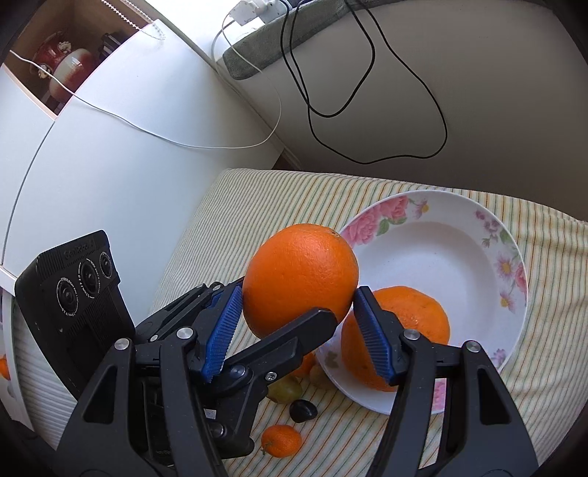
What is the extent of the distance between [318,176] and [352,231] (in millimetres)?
125

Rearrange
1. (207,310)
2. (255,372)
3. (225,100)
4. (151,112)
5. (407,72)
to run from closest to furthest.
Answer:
1. (255,372)
2. (207,310)
3. (407,72)
4. (151,112)
5. (225,100)

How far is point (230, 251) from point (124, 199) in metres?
0.252

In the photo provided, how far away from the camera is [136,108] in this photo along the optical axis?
1.011 feet

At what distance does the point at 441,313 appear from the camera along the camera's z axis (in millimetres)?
110

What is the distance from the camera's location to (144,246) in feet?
1.280

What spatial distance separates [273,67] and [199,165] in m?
0.256

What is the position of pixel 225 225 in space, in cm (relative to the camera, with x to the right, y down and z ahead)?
(-11.6, -1.1, 36.2)

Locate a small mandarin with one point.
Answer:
(280, 440)

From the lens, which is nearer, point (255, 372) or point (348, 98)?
point (255, 372)

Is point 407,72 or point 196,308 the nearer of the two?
point 196,308

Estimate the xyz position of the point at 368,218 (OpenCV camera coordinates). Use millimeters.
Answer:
(63, -12, 191)

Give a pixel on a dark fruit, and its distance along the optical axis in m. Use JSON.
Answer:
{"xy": [303, 410], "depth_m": 0.150}

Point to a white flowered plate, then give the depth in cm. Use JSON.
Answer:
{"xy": [441, 250], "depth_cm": 16.1}

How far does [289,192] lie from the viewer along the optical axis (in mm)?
306

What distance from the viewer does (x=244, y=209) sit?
35.2 cm

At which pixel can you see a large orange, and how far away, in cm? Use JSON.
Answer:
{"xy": [301, 264], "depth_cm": 10.8}

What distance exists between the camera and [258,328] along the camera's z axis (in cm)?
11.4

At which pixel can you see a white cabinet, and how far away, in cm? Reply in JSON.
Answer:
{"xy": [110, 146], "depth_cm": 29.3}

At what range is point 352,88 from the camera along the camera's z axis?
318mm

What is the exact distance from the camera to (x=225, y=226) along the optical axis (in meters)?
0.361

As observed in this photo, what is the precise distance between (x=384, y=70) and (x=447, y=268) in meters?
0.292
